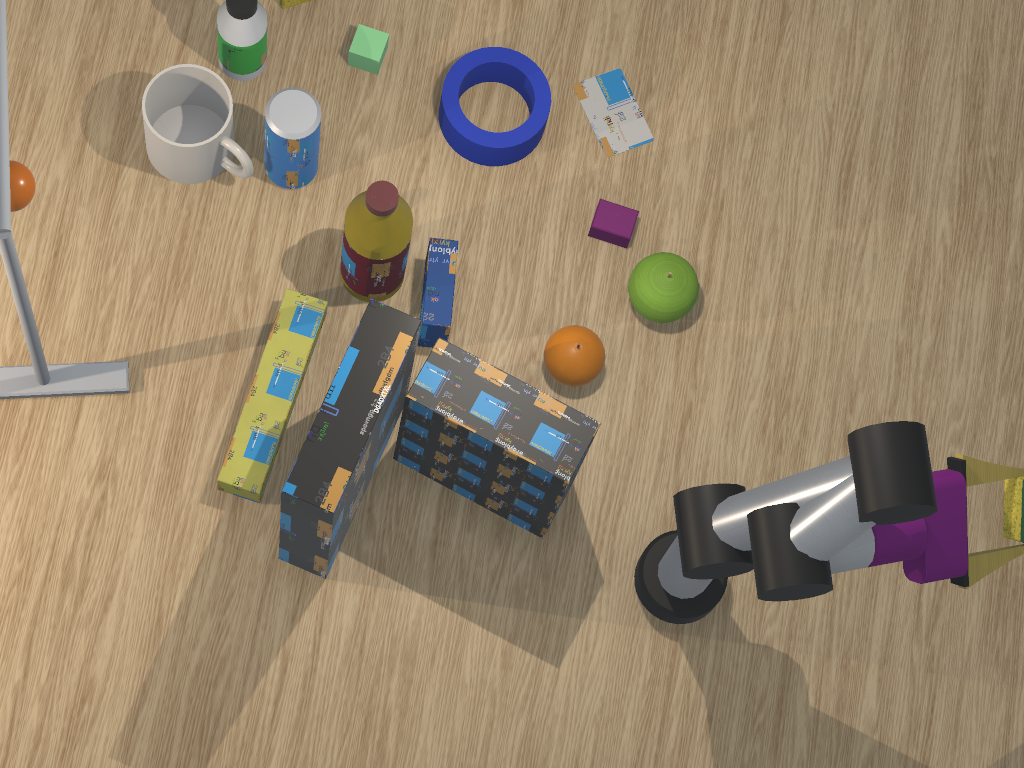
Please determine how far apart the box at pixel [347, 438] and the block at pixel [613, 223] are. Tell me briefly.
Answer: Roughly 0.45 m in a straight line.
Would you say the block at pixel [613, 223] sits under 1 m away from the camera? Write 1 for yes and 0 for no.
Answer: 0
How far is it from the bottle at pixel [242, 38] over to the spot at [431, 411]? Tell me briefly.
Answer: Somewhere around 0.45 m.
